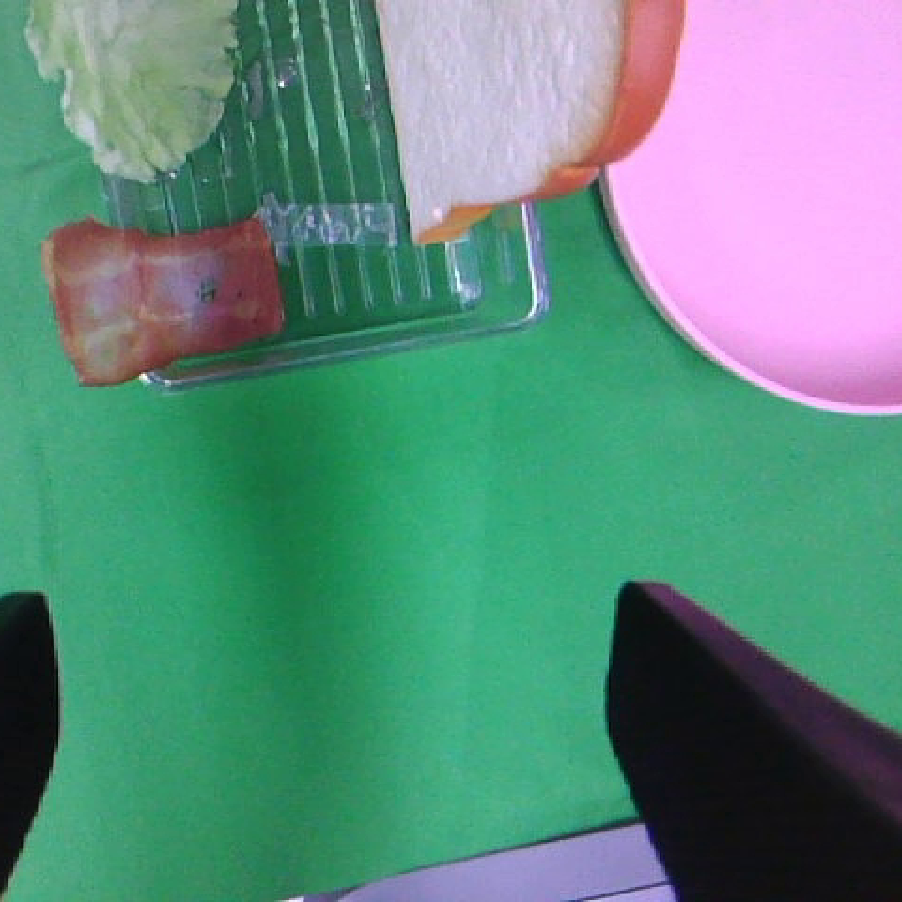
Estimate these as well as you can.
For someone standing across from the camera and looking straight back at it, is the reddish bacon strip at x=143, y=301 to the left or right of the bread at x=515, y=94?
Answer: Right.
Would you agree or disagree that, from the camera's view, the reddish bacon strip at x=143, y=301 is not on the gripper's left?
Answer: Disagree.
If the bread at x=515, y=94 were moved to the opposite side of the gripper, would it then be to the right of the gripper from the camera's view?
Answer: No.
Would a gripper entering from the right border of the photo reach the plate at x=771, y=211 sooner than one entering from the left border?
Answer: Yes.
